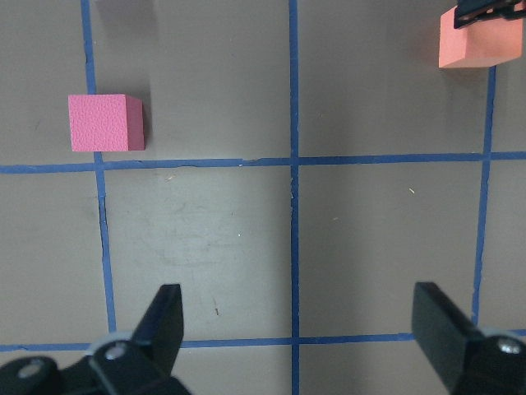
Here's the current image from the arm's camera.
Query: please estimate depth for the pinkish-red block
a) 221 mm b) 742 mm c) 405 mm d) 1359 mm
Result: c) 405 mm
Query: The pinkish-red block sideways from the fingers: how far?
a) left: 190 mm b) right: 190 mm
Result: a) left: 190 mm
